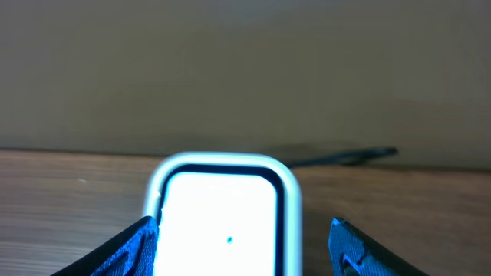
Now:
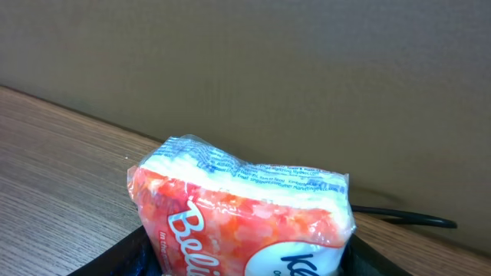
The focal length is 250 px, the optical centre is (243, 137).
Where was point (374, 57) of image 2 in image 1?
[277, 13]
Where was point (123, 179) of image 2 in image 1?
[84, 202]
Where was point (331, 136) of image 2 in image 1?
[269, 101]
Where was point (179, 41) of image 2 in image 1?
[89, 46]
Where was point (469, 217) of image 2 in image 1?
[409, 140]
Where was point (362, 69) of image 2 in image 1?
[271, 28]
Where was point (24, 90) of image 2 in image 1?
out of view
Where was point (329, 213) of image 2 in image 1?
moved
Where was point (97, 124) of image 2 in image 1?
[42, 155]
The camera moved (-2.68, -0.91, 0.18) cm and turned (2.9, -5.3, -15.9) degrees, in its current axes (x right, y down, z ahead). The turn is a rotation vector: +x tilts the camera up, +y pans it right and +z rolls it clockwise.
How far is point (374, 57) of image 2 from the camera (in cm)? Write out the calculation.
Match in image 1: (277, 13)
Lens distortion: small
With the camera's turn undone = (277, 13) rotated by (-2.9, 5.3, 15.9) degrees = (331, 43)
Parallax in x = 331 − 374 = -43 px
Pixels from centre = 331 − 243 = 88 px
Depth = (focal length × move right − pixels from centre × move ahead) / parallax = (250 × (-2.68) − 88 × 0.18) / (-43) = (-670 − 15.84) / (-43) = -685.84 / (-43) = 15.9 cm
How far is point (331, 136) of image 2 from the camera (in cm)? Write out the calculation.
Match in image 1: (269, 101)
Lens distortion: small
With the camera's turn undone = (269, 101) rotated by (-2.9, 5.3, 15.9) degrees = (299, 125)
Parallax in x = 299 − 331 = -32 px
Pixels from centre = 299 − 243 = 56 px
Depth = (focal length × move right − pixels from centre × move ahead) / parallax = (250 × (-2.68) − 56 × 0.18) / (-32) = (-670 − 10.08) / (-32) = -680.08 / (-32) = 21.3 cm
